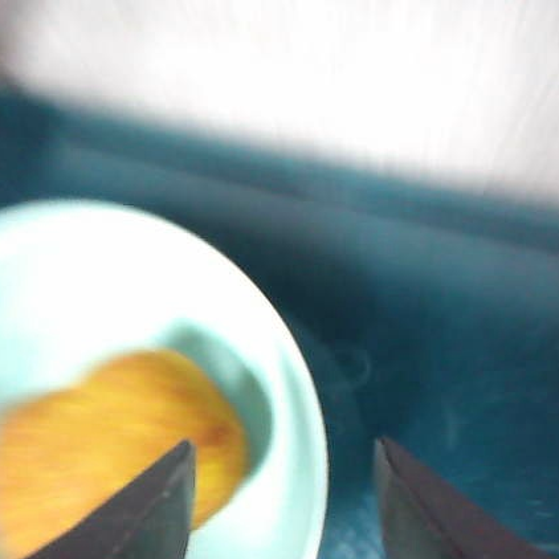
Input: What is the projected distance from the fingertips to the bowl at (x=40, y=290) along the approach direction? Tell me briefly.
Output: Looks like 52 millimeters.
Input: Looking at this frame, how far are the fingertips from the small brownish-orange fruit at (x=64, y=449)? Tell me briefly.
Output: The gap is 62 millimeters.
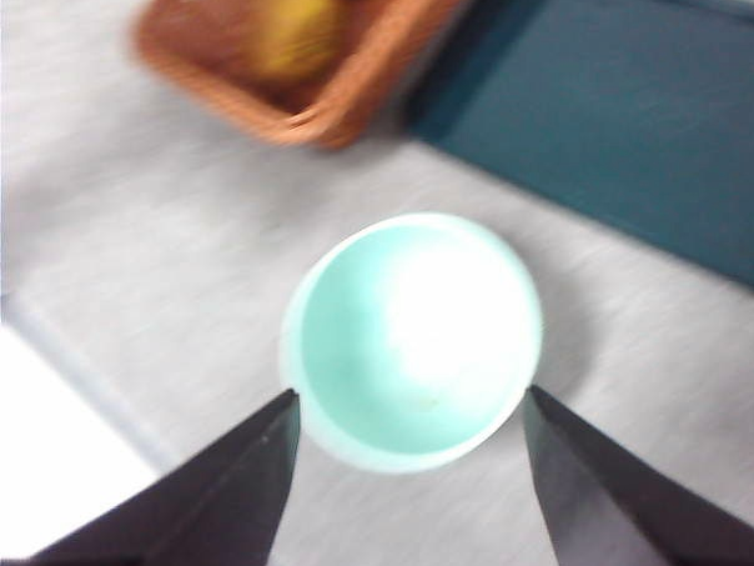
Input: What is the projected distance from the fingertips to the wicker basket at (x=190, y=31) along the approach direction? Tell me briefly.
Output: Looks like 347 millimeters.
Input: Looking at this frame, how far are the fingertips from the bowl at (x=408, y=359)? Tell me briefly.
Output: The gap is 194 millimeters.
